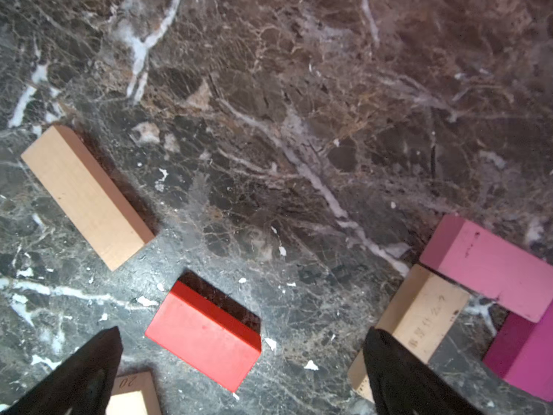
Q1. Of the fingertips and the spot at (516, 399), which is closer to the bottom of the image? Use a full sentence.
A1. The spot at (516, 399) is nearer the bottom of the image than the fingertips.

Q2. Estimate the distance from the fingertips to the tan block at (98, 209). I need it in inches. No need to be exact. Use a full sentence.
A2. Measured at the fingertips, my distance to the tan block at (98, 209) is 4 inches.

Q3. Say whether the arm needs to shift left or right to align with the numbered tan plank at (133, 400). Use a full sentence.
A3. Measured against the claw, the numbered tan plank at (133, 400) lies left.

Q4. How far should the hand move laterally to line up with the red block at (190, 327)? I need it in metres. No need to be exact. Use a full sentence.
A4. The arm's lateral step to align the jaws with the red block at (190, 327) is 0.03 metres left.

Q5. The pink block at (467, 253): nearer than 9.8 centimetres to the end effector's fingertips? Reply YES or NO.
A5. NO

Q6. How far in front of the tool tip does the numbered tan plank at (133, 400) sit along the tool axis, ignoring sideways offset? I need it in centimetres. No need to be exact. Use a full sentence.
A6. The forward distance from the fingertips along the gripper's pointing direction to the numbered tan plank at (133, 400) is 2 centimetres.

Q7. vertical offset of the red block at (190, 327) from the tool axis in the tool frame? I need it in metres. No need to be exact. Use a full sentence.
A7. The up/down offset of the red block at (190, 327) from the tool axis, in the end effector's frame, is 0.03 metres down.

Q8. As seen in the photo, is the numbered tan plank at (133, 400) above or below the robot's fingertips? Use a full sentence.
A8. The numbered tan plank at (133, 400) appears below the robot's fingertips in the photo.

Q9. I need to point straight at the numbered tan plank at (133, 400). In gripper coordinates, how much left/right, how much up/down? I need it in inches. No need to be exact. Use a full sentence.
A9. In the gripper's frame, pointing the fingers straight at the numbered tan plank at (133, 400) calls for a shift of 2 inches left and 3 inches down.

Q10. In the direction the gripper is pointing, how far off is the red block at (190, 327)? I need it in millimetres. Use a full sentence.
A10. The approach depth from the fingertips to the red block at (190, 327) is about 31 millimetres.

